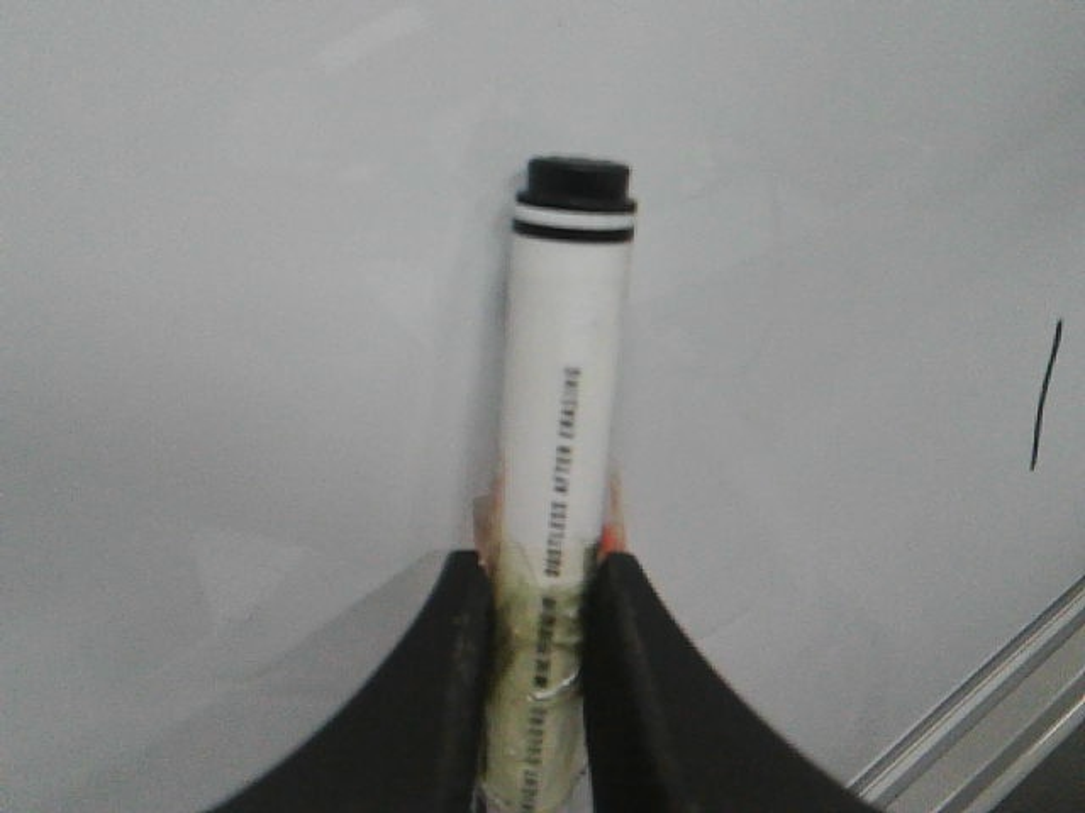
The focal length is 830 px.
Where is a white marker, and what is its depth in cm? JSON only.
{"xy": [573, 207], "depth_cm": 9.9}
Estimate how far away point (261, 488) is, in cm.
10.6
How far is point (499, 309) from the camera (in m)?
0.113
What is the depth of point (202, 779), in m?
0.118
